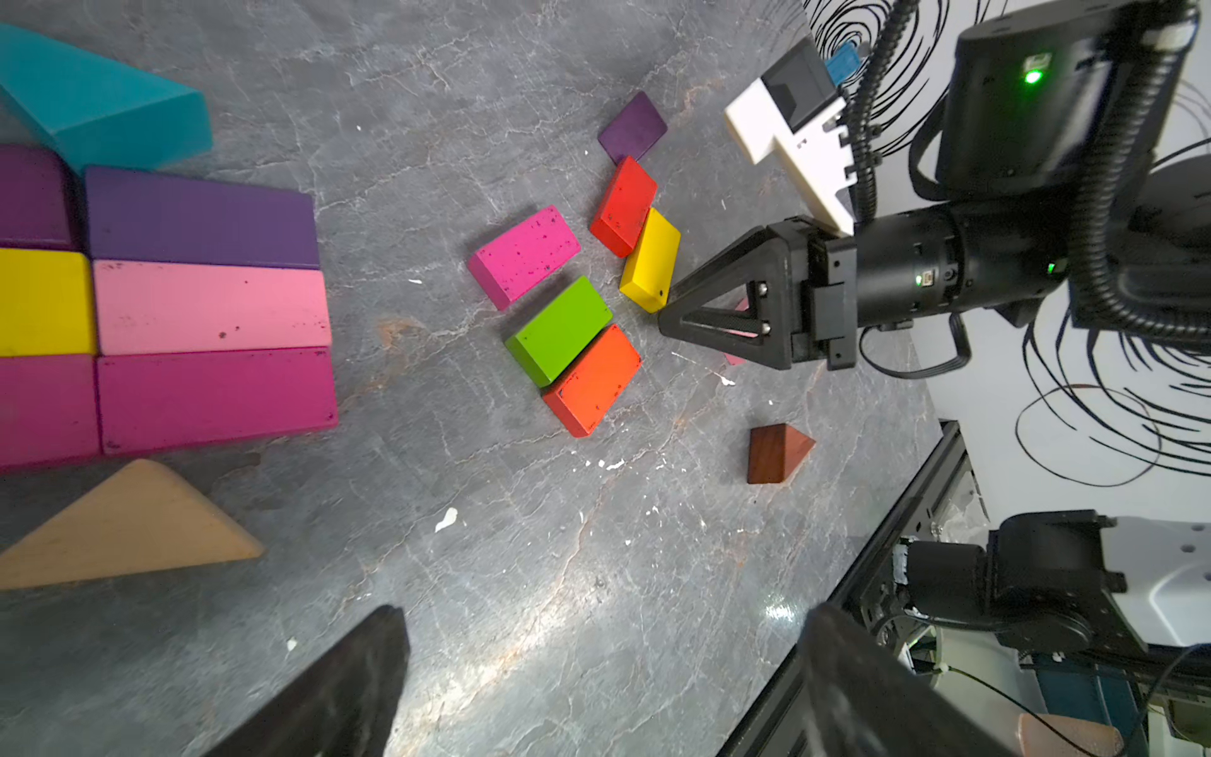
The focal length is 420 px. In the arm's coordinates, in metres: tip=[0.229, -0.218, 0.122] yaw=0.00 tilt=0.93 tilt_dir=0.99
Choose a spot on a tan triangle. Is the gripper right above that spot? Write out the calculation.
Tan triangle: pixel (123, 530)
Going straight down, the gripper lands at: (445, 566)
Gap right in the picture ≈ -0.095 m
Gap up in the picture ≈ 0.018 m
Picture right, in the arm's axes = (cos(yaw), sin(yaw)) = (cos(0.00), sin(0.00)) = (1.000, 0.000)
Picture up, in the arm's axes = (-sin(yaw), cos(yaw)) = (0.000, 1.000)
Move = gap right · picture right + gap up · picture up = -0.095 · (1.000, 0.000) + 0.018 · (0.000, 1.000) = (-0.095, 0.018) m
Goal = tip + move = (0.229, -0.218) + (-0.095, 0.018) = (0.134, -0.200) m
Length of the move = √((-0.095)² + 0.018²) = 0.097 m
Lined up (within 0.02 m)? 0.097 ≥ 0.02, so no
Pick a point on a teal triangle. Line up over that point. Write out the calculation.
Teal triangle: pixel (99, 99)
Going straight down, the gripper lands at: (445, 566)
Gap right in the picture ≈ -0.123 m
Gap up in the picture ≈ 0.135 m
Picture right, in the arm's axes = (cos(yaw), sin(yaw)) = (cos(0.00), sin(0.00)) = (1.000, 0.000)
Picture up, in the arm's axes = (-sin(yaw), cos(yaw)) = (0.000, 1.000)
Move = gap right · picture right + gap up · picture up = -0.123 · (1.000, 0.000) + 0.135 · (0.000, 1.000) = (-0.123, 0.135) m
Goal = tip + move = (0.229, -0.218) + (-0.123, 0.135) = (0.106, -0.083) m
Length of the move = √((-0.123)² + 0.135²) = 0.183 m
Lined up before the move (within 0.02 m)? 0.183 ≥ 0.02, so no
